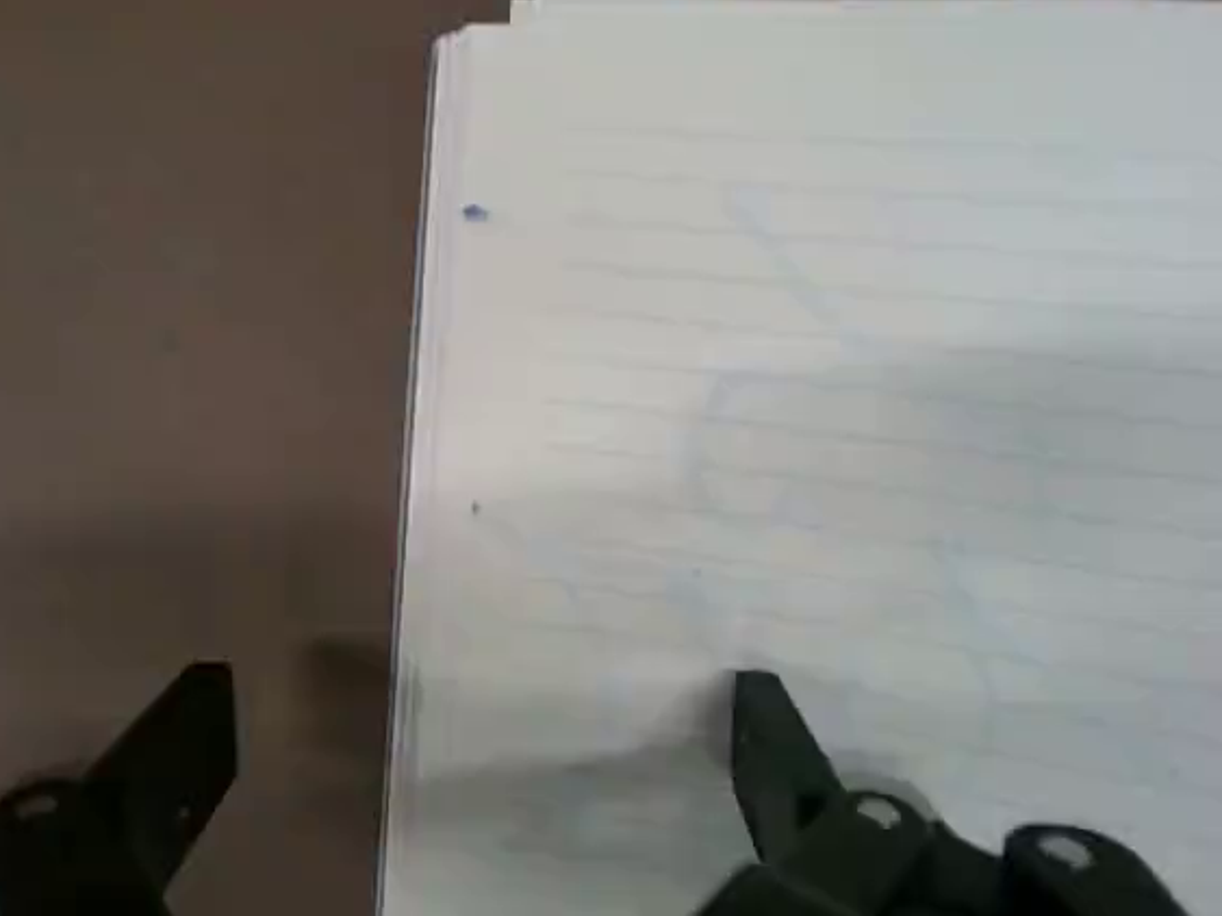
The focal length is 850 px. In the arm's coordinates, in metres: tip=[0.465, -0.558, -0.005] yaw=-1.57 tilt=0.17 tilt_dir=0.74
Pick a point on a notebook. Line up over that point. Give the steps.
Notebook: pixel (819, 363)
Spot straight below the gripper: (486, 680)
Error right in the picture ≈ 0.058 m
Error up in the picture ≈ 0.058 m
Picture right, in the arm's axes = (cos(yaw), sin(yaw)) = (cos(-1.57), sin(-1.57)) = (0.001, -1.000)
Picture up, in the arm's axes = (-sin(yaw), cos(yaw)) = (1.000, 0.001)
Move = error right * picture right + error up * picture up = 0.058 * (0.001, -1.000) + 0.058 * (1.000, 0.001) = (0.058, -0.058) m
New position = tip + move = (0.465, -0.558) + (0.058, -0.058) = (0.523, -0.616) m
Length of the move = sqrt(0.058^2 + (-0.058)^2) = 0.082 m
Lined up to begin with (within 0.02 m)? 0.082 >= 0.02, so no
